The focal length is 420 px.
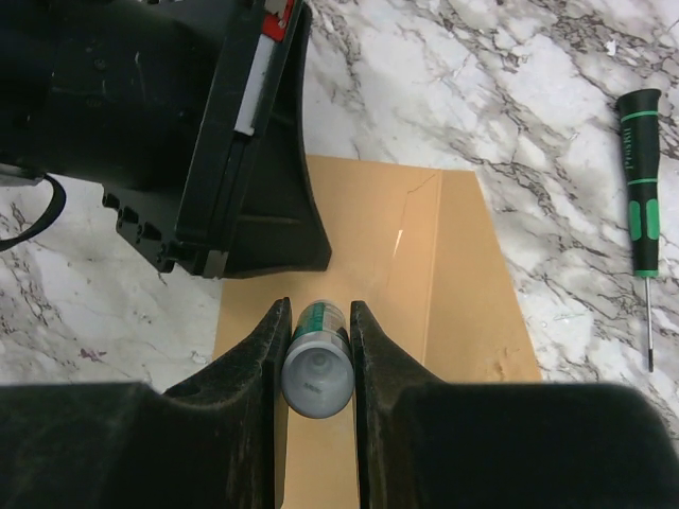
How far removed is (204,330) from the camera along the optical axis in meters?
0.22

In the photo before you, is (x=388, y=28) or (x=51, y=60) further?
(x=388, y=28)

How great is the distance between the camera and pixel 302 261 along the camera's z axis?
199 millimetres

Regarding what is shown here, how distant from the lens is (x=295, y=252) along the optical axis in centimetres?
19.3

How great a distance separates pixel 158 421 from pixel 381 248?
186 mm

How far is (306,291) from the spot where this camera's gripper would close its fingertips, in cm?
7.3

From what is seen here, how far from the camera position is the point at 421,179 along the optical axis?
0.749ft

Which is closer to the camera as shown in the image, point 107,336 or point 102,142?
point 102,142

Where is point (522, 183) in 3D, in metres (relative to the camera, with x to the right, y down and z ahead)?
(0.099, -0.041, 0.228)

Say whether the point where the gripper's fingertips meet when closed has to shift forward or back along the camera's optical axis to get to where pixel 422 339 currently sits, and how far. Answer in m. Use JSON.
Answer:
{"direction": "forward", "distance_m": 0.069}

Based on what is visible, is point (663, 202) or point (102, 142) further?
point (663, 202)

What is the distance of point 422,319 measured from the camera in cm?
21.9

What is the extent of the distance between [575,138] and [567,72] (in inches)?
1.53

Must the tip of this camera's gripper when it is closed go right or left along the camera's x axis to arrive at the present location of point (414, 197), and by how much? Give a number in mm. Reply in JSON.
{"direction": "right", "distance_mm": 45}

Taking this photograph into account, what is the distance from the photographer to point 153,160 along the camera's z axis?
0.12 m

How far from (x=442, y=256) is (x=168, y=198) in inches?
5.71

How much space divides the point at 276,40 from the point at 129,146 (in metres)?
0.05

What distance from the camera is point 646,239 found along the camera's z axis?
21.3 cm

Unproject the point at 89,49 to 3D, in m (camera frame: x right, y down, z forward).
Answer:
(-0.062, -0.051, 0.100)

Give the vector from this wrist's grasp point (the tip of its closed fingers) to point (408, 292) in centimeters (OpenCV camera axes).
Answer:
(4.1, -0.1, 7.1)

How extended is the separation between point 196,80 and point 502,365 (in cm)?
19.3

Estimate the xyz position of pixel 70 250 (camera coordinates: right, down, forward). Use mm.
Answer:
(-151, -4, 228)

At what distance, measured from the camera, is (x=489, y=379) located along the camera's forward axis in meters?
0.22

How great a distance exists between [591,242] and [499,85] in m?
0.10

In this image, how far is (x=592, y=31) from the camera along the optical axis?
0.774ft
